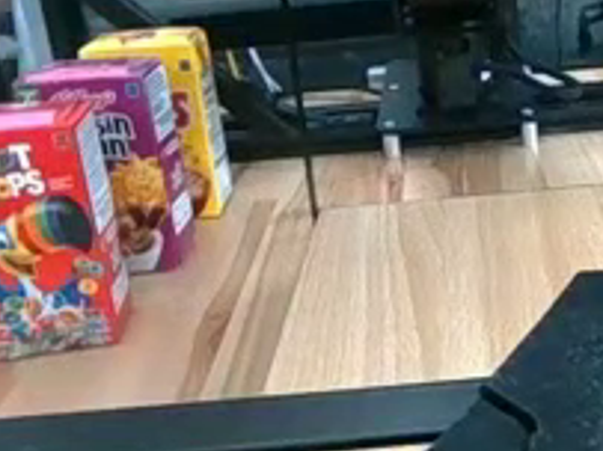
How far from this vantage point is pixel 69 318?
1.765 feet

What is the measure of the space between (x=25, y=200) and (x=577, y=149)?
15.57 inches

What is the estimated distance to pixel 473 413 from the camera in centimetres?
7.1

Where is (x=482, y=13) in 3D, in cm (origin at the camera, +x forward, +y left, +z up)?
(72.3, -13.8, 16.3)

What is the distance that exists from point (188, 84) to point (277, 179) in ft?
0.38

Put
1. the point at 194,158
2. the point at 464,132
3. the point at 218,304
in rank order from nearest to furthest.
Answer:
1. the point at 218,304
2. the point at 194,158
3. the point at 464,132

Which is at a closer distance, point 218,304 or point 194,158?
point 218,304

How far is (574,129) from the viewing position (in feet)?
2.47

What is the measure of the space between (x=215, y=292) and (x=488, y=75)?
0.31 meters

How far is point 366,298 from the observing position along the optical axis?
44.2cm

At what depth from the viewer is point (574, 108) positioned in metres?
0.76

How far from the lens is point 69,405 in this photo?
0.50m

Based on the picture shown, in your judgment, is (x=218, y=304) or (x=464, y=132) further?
(x=464, y=132)

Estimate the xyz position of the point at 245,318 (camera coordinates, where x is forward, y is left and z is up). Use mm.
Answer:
(546, 27, -50)

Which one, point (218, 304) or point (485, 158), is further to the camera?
point (485, 158)

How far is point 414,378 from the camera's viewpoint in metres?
0.38

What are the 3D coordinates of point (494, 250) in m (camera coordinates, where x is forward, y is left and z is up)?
(0.461, -0.093, -0.013)

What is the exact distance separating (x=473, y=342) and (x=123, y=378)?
0.20 meters

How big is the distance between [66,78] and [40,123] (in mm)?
88

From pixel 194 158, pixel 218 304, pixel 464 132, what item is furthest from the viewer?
pixel 464 132

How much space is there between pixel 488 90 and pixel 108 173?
32.0cm

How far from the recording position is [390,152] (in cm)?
74.8

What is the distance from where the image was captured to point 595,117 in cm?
75.1
